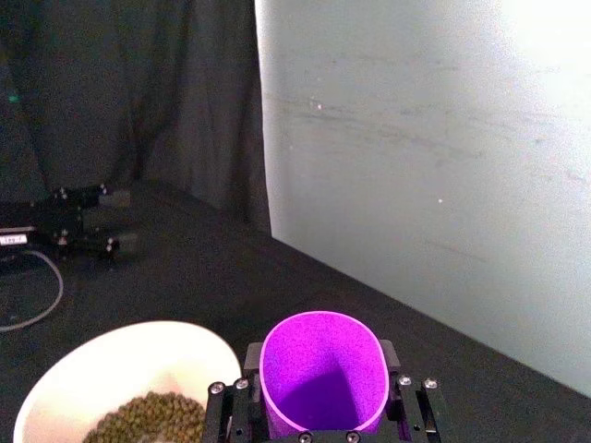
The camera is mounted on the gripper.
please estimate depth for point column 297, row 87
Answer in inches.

33.9

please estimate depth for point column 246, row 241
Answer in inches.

23.1

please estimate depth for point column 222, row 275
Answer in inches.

19.8

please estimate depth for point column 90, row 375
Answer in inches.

10.4

